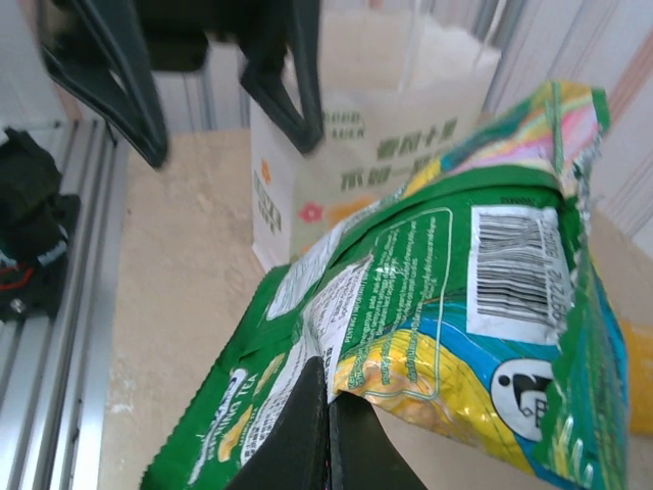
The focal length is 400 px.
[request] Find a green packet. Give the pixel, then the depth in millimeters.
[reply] (x=429, y=306), 72 millimeters
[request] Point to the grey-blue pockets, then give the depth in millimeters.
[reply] The camera can't see the grey-blue pockets from here.
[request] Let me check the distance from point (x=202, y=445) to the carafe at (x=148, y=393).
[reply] The camera can't see the carafe from here.
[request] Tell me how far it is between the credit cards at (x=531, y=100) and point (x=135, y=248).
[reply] I don't see the credit cards anywhere in the frame.
